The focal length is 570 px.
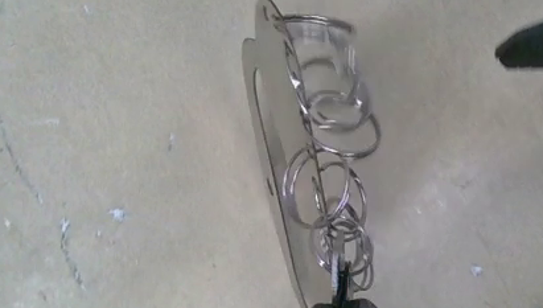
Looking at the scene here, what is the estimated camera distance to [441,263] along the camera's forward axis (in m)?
0.261

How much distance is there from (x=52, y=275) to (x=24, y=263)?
0.011m

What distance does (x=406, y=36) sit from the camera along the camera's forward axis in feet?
0.831

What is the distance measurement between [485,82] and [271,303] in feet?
0.465

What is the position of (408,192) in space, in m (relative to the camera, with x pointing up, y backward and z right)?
(-0.017, -0.257, 0.064)

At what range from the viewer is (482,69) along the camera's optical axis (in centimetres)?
25.7

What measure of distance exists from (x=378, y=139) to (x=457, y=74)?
49 mm

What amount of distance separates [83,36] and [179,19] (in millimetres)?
37

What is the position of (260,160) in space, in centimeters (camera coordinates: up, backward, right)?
(-0.3, -25.0, -0.4)

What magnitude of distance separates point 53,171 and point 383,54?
0.145 meters

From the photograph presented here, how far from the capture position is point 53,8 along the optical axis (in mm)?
241

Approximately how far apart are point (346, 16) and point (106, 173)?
0.393ft

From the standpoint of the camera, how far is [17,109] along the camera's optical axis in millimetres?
241

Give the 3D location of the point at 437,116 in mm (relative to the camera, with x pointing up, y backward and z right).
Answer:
(17, -257, 77)

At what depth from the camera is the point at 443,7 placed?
254mm

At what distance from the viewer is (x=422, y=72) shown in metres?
0.255

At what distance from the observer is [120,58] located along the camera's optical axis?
244 mm

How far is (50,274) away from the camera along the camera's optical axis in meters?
0.245
